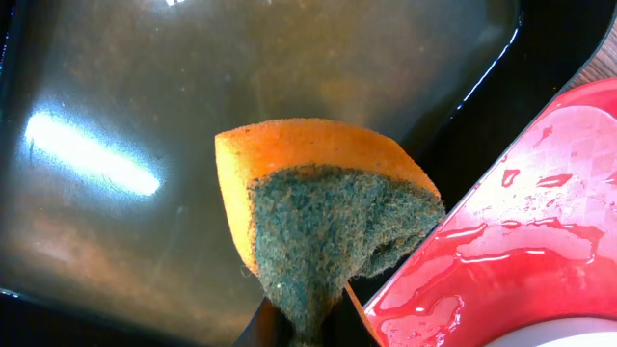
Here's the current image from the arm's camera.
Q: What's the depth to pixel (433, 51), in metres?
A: 0.136 metres
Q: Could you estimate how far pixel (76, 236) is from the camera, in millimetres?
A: 162 millimetres
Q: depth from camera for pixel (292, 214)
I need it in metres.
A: 0.064 metres
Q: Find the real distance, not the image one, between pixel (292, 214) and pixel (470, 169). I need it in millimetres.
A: 98 millimetres
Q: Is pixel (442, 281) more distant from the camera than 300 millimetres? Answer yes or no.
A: No
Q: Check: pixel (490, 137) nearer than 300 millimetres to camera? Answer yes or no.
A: Yes
